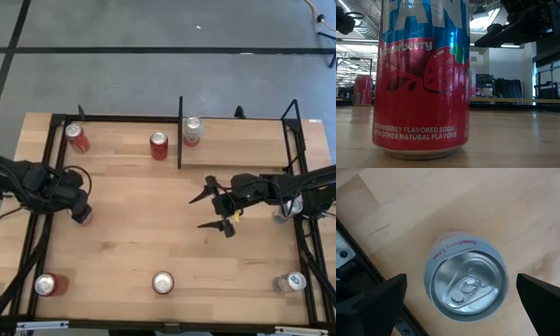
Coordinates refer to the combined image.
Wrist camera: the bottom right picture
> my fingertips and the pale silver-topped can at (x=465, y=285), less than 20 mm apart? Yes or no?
Yes
